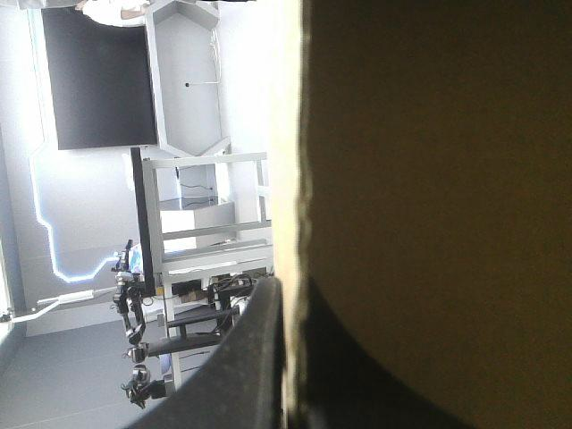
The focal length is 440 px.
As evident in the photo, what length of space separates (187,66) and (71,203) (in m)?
1.975

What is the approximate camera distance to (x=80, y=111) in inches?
184.16

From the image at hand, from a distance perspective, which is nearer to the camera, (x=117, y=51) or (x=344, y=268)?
(x=344, y=268)

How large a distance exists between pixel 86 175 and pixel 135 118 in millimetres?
796

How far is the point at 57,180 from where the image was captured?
4.550 metres

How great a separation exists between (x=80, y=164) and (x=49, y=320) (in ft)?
5.253

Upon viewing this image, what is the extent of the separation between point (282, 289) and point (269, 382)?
0.122 ft

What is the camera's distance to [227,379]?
7.2 cm

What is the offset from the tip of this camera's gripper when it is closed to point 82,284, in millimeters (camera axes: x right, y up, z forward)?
(-2060, -918, 4473)

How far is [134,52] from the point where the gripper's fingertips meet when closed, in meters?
5.207

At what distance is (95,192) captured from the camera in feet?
15.161

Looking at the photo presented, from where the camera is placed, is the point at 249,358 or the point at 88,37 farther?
the point at 88,37

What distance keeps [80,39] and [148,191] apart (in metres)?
3.106

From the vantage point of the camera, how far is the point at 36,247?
449.6 cm

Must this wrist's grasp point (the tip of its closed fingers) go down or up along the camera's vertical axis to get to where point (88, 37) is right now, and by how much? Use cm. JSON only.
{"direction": "up", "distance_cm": 167.4}

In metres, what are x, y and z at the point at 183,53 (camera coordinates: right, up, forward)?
(-1.135, 1.605, 5.101)

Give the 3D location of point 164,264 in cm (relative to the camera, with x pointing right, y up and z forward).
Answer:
(-74.9, -45.8, 280.1)

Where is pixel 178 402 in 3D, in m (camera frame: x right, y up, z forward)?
(-0.015, -0.031, 0.065)

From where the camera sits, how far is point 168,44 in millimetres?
5047

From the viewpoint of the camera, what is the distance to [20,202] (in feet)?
14.663

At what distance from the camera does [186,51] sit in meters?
5.110

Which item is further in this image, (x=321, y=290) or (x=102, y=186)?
(x=102, y=186)

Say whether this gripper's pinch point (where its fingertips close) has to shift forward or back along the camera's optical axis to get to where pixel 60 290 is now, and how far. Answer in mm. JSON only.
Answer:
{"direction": "forward", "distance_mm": 4424}

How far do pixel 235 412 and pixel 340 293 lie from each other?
0.038 meters

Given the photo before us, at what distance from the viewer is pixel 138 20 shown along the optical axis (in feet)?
16.101
